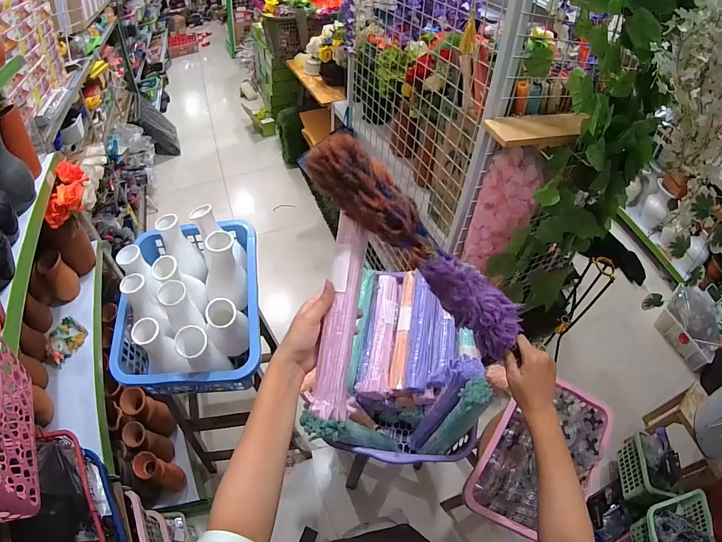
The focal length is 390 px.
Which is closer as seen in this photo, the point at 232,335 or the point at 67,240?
the point at 232,335

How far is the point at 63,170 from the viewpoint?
2.853 ft

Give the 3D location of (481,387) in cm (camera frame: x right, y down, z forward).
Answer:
(19.9, 19.1, 60.4)

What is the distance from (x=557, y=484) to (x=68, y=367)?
1.179 m

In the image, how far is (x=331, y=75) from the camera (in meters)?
1.697

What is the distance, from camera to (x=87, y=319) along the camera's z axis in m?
0.965

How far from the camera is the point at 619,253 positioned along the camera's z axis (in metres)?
2.041

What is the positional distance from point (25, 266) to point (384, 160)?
120.0 centimetres

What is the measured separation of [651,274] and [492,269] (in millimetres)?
1743

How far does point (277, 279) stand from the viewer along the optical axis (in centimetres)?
203.0

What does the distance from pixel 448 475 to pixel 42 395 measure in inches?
53.60

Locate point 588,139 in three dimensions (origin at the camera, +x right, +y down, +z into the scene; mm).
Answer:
(498, -276, 712)

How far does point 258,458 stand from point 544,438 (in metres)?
0.368

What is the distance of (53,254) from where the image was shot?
912 millimetres

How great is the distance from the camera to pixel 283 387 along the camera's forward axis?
1.501ft

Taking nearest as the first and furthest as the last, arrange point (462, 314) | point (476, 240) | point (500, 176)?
point (462, 314), point (500, 176), point (476, 240)

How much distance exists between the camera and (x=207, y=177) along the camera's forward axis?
2326 mm

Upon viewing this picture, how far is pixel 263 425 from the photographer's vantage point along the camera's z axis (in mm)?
428

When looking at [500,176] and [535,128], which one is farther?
[500,176]

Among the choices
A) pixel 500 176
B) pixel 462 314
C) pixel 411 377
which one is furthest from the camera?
pixel 500 176

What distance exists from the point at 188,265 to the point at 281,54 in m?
1.730

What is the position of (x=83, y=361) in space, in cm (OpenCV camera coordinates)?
(-78.2, 27.0, 89.1)
